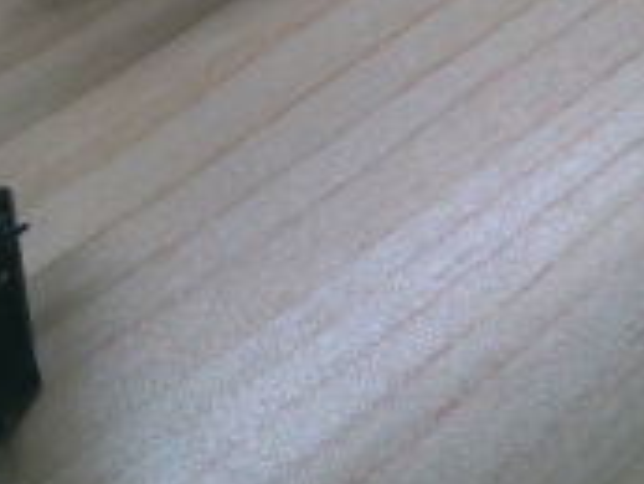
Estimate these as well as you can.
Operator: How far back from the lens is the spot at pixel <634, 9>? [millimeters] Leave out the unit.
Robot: 118
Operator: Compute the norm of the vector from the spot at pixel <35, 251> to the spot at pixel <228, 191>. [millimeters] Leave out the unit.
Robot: 26
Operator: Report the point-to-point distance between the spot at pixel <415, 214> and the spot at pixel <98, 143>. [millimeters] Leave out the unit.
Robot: 45
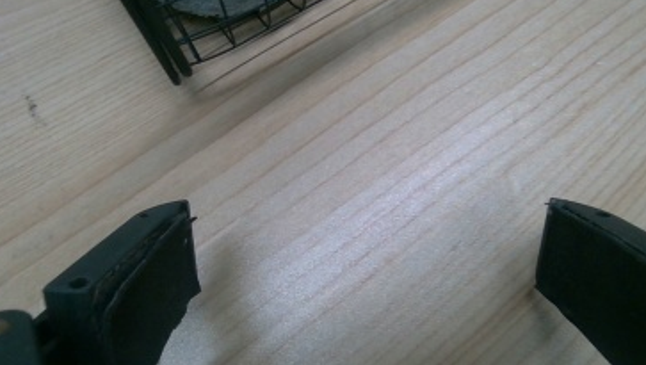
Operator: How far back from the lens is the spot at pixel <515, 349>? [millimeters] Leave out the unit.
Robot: 97
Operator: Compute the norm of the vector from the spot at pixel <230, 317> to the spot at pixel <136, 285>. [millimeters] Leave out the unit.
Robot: 44
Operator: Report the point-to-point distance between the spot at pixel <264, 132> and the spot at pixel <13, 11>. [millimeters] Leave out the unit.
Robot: 120
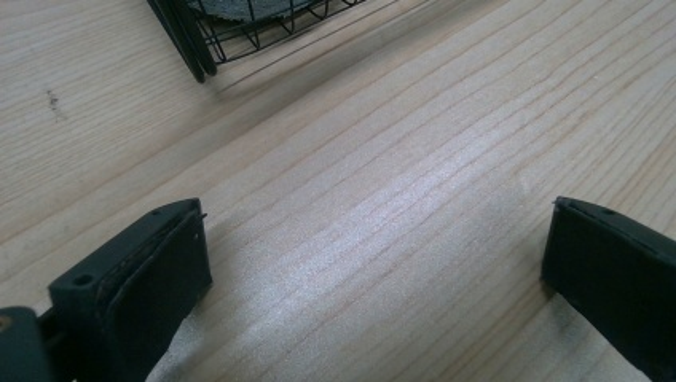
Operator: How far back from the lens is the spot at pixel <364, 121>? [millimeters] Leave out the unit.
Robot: 118
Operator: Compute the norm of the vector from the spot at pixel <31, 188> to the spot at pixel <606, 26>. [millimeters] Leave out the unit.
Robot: 214
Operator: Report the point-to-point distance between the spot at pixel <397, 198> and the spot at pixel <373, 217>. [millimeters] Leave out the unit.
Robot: 10
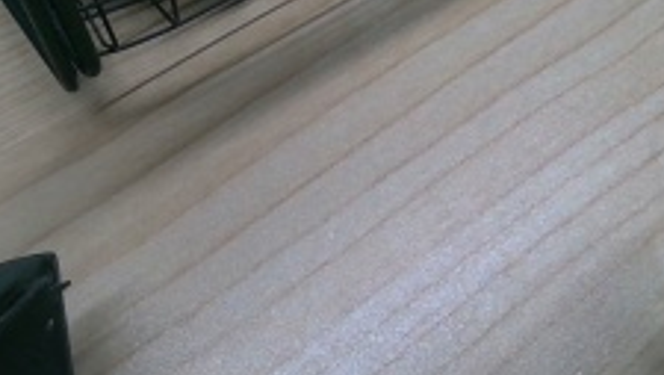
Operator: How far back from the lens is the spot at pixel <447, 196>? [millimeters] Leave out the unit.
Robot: 114
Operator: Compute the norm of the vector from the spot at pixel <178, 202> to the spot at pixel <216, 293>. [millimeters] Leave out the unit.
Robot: 19
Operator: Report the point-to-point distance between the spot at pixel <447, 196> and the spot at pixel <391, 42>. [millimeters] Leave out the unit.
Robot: 37
